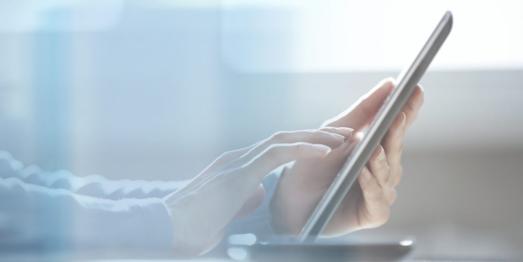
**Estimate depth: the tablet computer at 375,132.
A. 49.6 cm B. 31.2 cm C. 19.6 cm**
A

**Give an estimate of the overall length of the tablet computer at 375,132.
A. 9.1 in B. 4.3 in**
A

